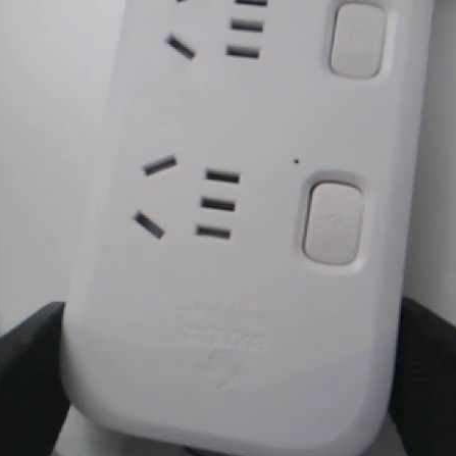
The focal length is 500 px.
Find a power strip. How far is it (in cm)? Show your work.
Location: (235, 276)
Edge pixels: (98, 204), (407, 237)
Size in the image = sqrt((407 - 98)^2 + (237 - 204)^2) = 311 px
Actual size ≈ 6.6 cm
Distance = focal length * actual size / size in the image = 500 * 6.6 / 311 = 10.6 cm
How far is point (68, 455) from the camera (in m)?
0.14
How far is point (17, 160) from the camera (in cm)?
15.0
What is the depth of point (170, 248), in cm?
10.5
